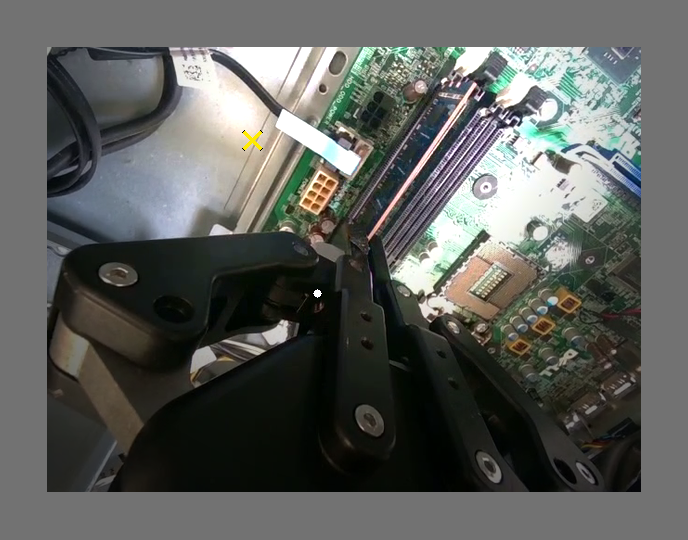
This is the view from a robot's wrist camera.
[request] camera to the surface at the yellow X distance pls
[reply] 17.4 cm
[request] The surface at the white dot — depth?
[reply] 11.5 cm
